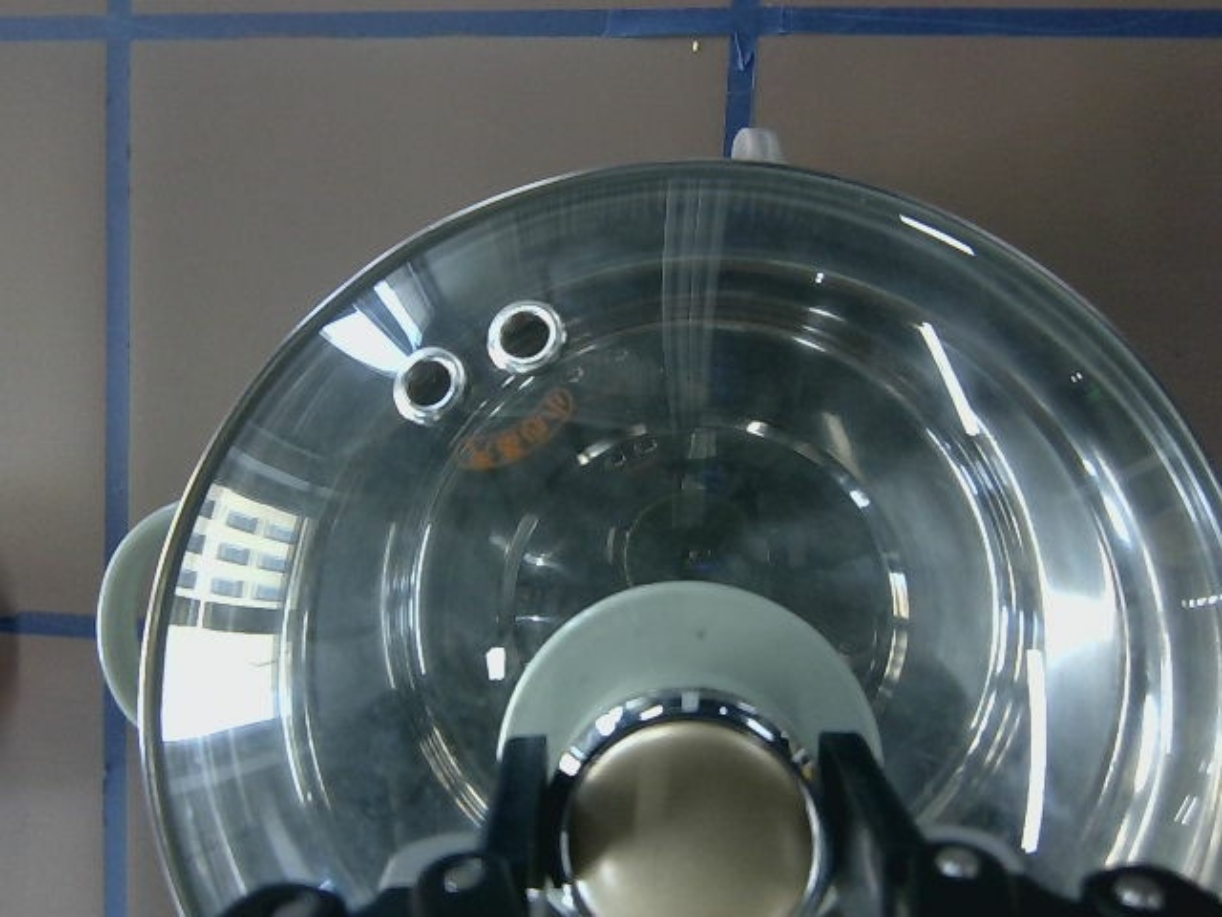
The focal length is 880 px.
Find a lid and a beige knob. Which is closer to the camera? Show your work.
Lid: pixel (778, 383), depth ≈ 22.2 cm
Beige knob: pixel (690, 816), depth ≈ 13.2 cm
Comparison: 13.2 < 22.2
Closer to the camera: beige knob
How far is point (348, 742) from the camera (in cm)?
21.8
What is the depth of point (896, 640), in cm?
22.9
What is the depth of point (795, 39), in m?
0.318
